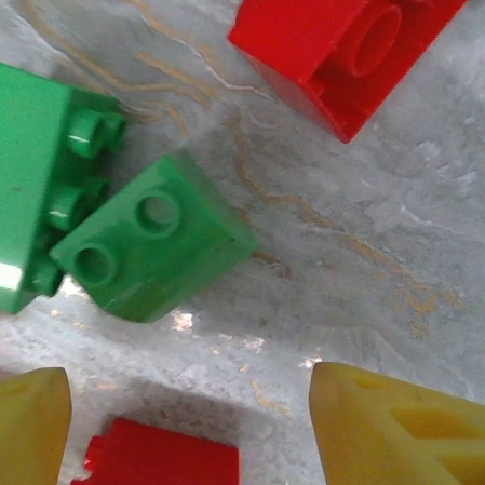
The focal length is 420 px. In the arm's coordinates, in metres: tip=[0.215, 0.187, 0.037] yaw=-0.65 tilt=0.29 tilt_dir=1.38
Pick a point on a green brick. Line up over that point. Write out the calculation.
Green brick: pixel (166, 236)
Going straight down, the gripper lands at: (202, 337)
Error right in the picture: about -0.002 m
Error up in the picture: about 0.036 m
Picture right, in the arm's axes = (cos(yaw), sin(yaw)) = (cos(-0.65), sin(-0.65)) = (0.796, -0.605)
Picture up, in the arm's axes = (-sin(yaw), cos(yaw)) = (0.605, 0.796)
Move = error right * picture right + error up * picture up = -0.002 * (0.796, -0.605) + 0.036 * (0.605, 0.796) = (0.020, 0.030) m
Target = tip + move = (0.215, 0.187) + (0.020, 0.030) = (0.235, 0.217) m
Distance to move = sqrt(0.020^2 + 0.030^2) = 0.036 m
Lined up before moving (within 0.02 m)? 0.036 >= 0.02, so no
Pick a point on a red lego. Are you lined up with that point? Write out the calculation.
Red lego: pixel (332, 36)
Going straight down, the gripper lands at: (202, 337)
Error right in the picture: about 0.026 m
Error up in the picture: about 0.069 m
Picture right, in the arm's axes = (cos(yaw), sin(yaw)) = (cos(-0.65), sin(-0.65)) = (0.796, -0.605)
Picture up, in the arm's axes = (-sin(yaw), cos(yaw)) = (0.605, 0.796)
Move = error right * picture right + error up * picture up = 0.026 * (0.796, -0.605) + 0.069 * (0.605, 0.796) = (0.062, 0.039) m
Target = tip + move = (0.215, 0.187) + (0.062, 0.039) = (0.277, 0.226) m
Distance to move = sqrt(0.062^2 + 0.039^2) = 0.073 m
Lined up (within 0.02 m)? 0.073 >= 0.02, so no
